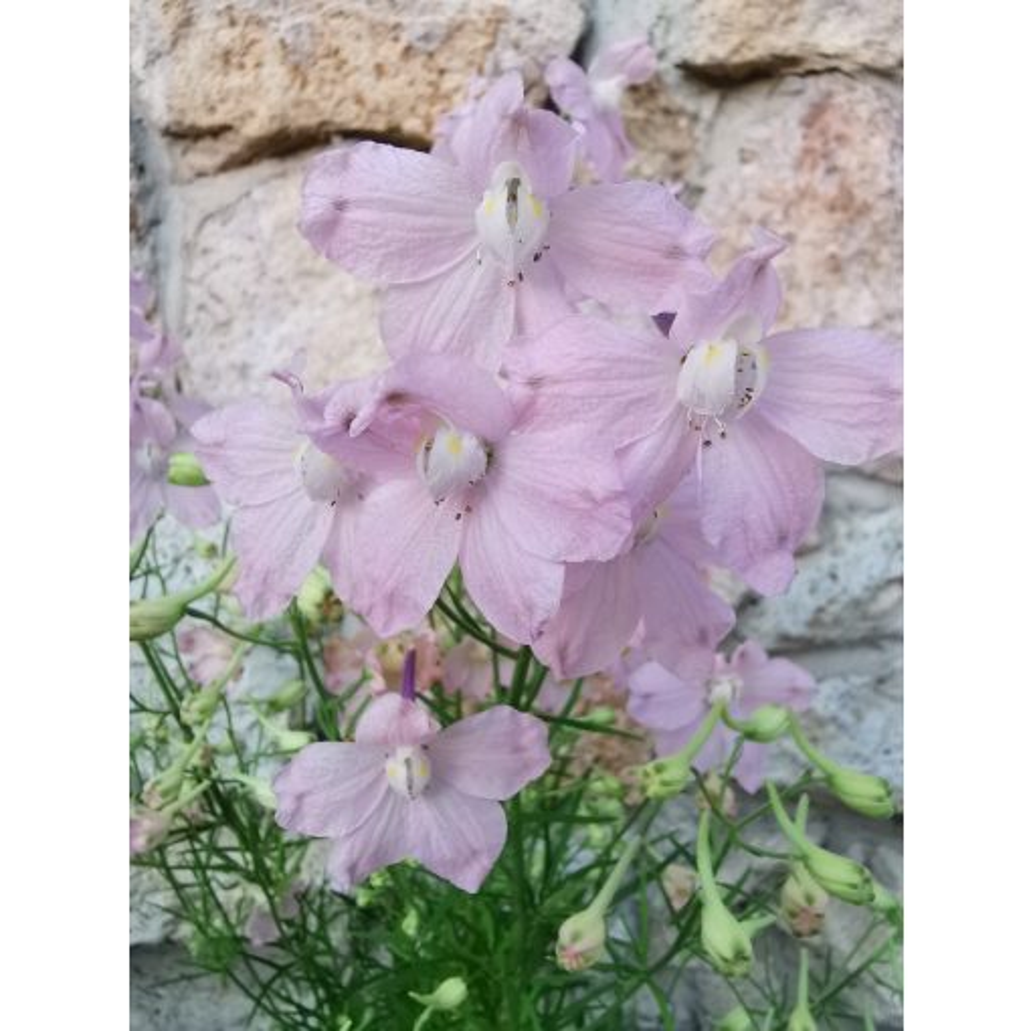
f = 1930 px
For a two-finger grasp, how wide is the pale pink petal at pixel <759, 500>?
1.5 centimetres
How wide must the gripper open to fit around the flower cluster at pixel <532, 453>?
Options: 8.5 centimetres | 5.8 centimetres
8.5 centimetres
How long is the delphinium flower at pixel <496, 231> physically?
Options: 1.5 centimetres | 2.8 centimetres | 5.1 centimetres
5.1 centimetres
